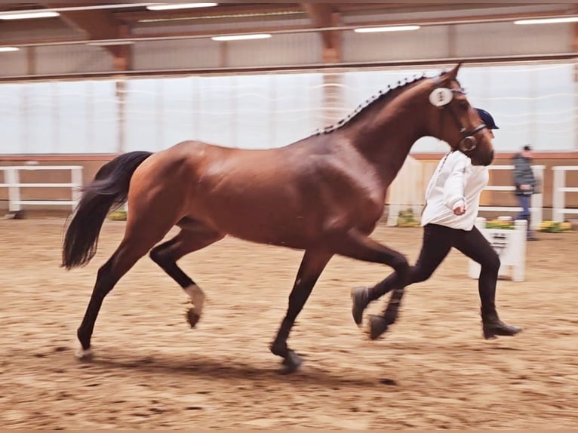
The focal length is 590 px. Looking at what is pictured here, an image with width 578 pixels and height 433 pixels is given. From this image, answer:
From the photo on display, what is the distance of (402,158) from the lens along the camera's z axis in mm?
3150

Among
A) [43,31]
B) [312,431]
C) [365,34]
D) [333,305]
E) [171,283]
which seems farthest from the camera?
[365,34]

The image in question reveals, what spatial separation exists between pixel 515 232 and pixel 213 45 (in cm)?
577

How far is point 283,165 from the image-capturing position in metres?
3.12

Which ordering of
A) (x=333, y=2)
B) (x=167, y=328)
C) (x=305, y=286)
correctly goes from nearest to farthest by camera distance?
(x=333, y=2) → (x=305, y=286) → (x=167, y=328)

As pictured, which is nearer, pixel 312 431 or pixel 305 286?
pixel 312 431

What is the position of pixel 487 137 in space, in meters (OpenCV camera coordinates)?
(1.03, -0.41, 3.05)

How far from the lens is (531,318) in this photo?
4.46 meters

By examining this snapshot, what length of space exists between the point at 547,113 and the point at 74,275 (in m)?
8.76

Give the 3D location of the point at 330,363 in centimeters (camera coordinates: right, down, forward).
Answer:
(23, 84, 335)

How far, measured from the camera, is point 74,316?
14.7 ft

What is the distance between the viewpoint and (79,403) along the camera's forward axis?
8.84 feet

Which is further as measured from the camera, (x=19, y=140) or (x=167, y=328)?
(x=19, y=140)

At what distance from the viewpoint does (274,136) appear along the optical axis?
10172 mm

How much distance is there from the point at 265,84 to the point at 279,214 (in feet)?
25.1

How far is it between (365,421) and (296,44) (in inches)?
318

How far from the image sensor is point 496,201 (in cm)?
1084

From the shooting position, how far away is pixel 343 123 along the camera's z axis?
321 cm

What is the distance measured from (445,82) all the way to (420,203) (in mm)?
7499

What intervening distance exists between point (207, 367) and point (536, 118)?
9.44 meters

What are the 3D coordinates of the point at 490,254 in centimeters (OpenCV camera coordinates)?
(128, 24, 371)

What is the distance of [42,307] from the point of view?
15.6ft

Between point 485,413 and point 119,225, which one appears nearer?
point 485,413
